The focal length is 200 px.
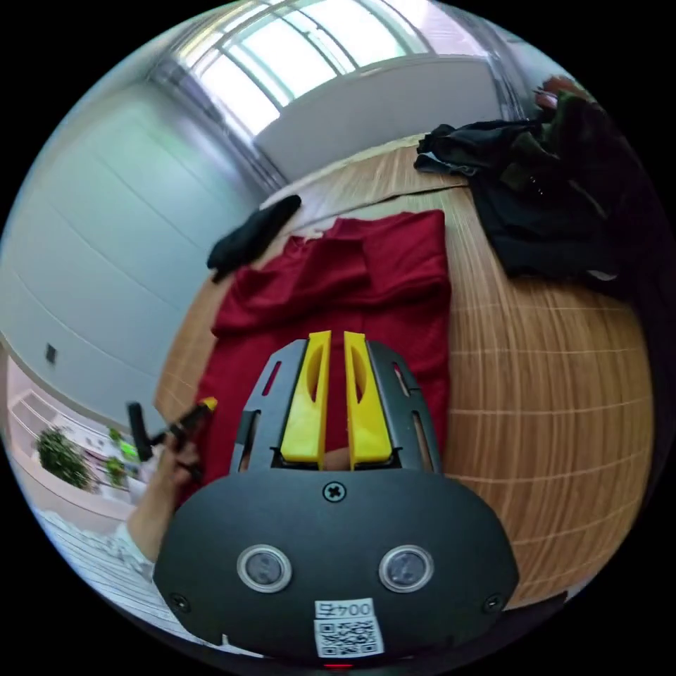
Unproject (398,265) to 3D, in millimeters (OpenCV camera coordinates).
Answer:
(104, -137, 318)

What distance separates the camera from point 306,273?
1.137 ft

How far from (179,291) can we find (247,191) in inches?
56.96

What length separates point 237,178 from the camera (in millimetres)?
1617

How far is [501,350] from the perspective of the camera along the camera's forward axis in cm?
19.9

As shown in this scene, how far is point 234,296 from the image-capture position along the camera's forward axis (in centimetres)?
50.1

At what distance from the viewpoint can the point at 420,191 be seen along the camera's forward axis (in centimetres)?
41.6

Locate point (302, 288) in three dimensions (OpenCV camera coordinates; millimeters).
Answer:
(-68, -101, 347)

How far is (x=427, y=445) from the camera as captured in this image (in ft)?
0.205

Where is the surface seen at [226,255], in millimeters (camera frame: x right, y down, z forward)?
(-537, -415, 786)

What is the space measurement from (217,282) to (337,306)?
0.866 metres

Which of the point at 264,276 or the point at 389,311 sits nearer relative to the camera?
the point at 389,311

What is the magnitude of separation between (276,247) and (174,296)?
1.353 m

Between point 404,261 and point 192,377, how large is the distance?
2.405 ft

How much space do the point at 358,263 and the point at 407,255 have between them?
3.65 inches

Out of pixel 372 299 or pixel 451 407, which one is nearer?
pixel 451 407

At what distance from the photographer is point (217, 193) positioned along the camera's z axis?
1487mm

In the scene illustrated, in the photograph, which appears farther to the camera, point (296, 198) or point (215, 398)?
point (296, 198)

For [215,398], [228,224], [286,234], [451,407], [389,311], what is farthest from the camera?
[228,224]

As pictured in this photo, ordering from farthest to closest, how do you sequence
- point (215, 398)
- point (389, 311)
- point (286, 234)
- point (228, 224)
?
point (228, 224) → point (286, 234) → point (215, 398) → point (389, 311)

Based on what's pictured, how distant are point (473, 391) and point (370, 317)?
0.185 m

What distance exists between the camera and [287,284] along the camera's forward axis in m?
0.453

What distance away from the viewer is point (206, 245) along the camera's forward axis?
1.516 metres
